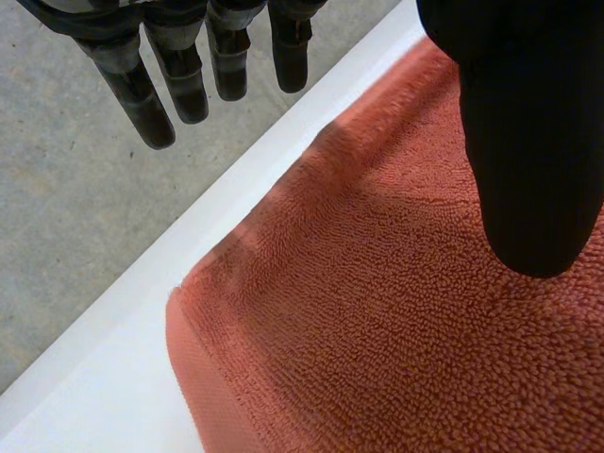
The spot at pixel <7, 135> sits 16.2 inches from the camera.
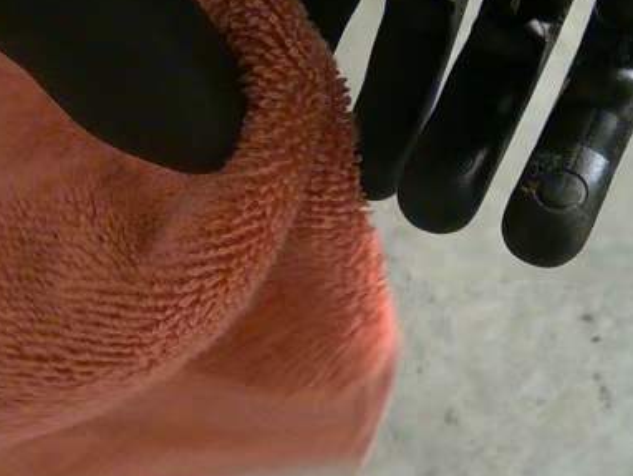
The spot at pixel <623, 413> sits 23.3 inches from the camera.
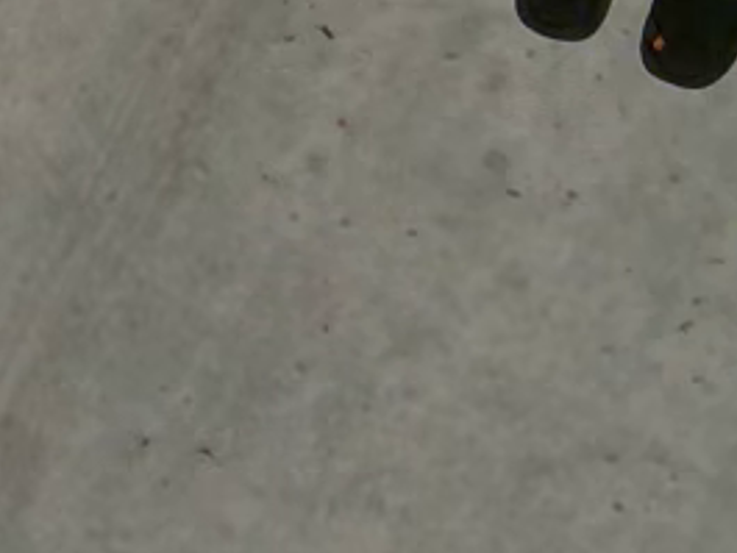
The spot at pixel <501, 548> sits 25.0 inches from the camera.
